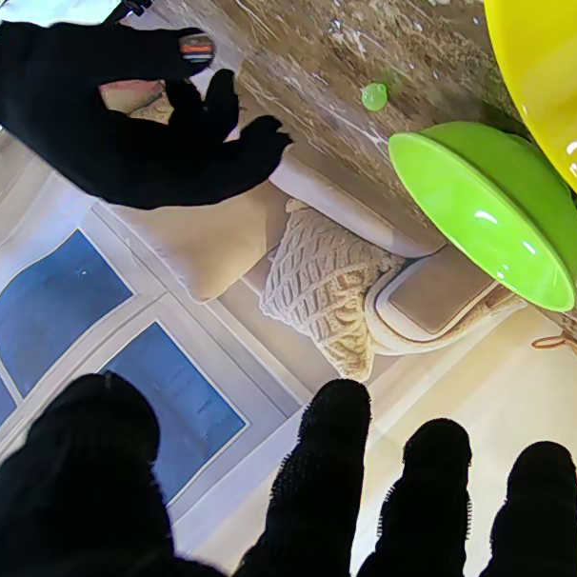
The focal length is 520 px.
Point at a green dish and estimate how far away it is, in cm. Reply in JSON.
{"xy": [485, 184], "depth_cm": 24.9}
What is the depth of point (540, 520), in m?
0.109
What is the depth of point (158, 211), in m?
0.780
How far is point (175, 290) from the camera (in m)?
0.713
